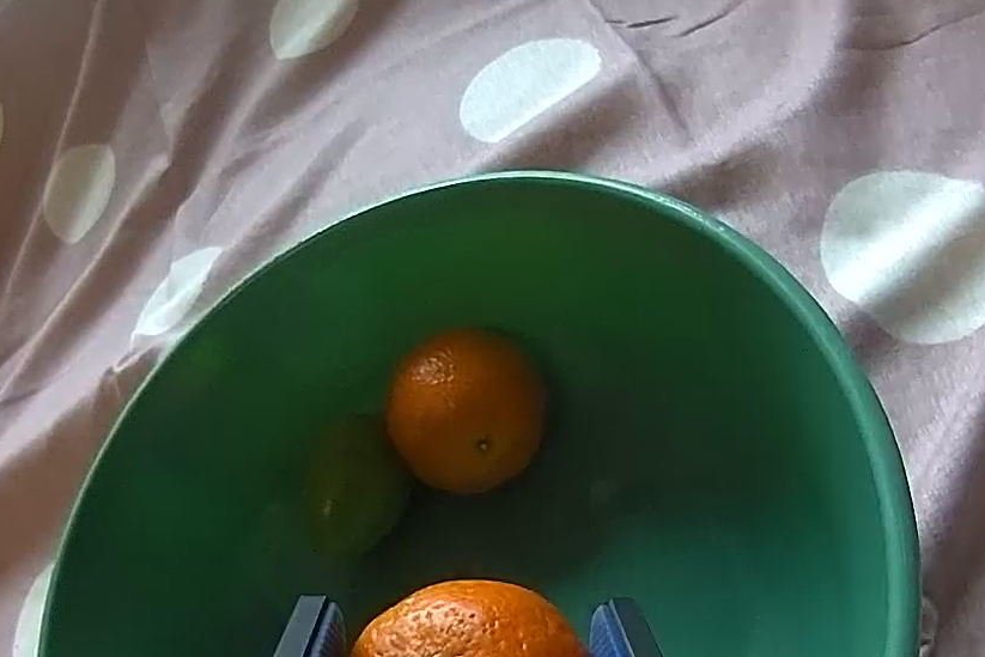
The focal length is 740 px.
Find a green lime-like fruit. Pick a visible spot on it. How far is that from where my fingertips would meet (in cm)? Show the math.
Where the fingertips would meet: pixel (476, 632), depth ≈ 12.9 cm
Green lime-like fruit: pixel (356, 474), depth ≈ 21.6 cm
Forward = object depth - fingertip depth = 21.6 - 12.9 = 8.7 cm
Right of the fingertips ≈ -3.5 cm
Down from the fingertips ≈ -2.3 cm
Distance = sqrt(forward^2 + right^2 + down^2) = sqrt(8.7^2 + (-3.5)^2 + (-2.3)^2) = 9.7 cm
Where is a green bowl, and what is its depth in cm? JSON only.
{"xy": [715, 474], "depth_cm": 17.6}
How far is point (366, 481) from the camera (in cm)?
21.6
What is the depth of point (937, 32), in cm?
22.8
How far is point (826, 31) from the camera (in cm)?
23.9
